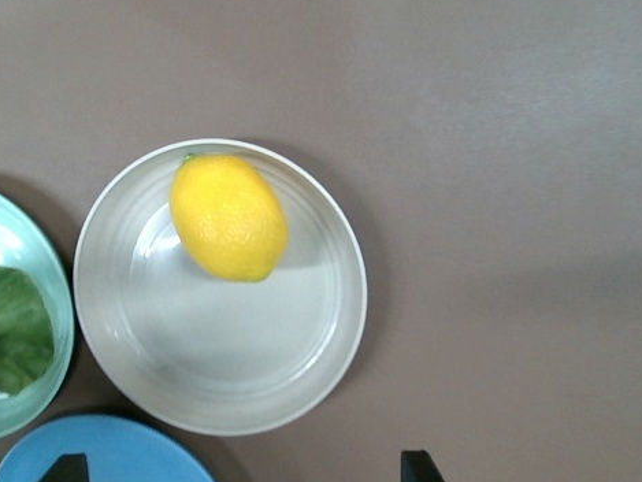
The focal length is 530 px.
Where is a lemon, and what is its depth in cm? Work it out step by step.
Location: (230, 215)
Endpoints: (228, 155), (228, 280)
Span in the image = 280 − 155 = 125 px
Physical span ≈ 7.4 cm
Depth = focal length × physical span ÷ span in the image = 530 × 7.4 ÷ 125 = 31.4 cm
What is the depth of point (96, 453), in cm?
39.7
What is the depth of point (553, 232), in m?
0.331
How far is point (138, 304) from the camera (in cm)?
37.4
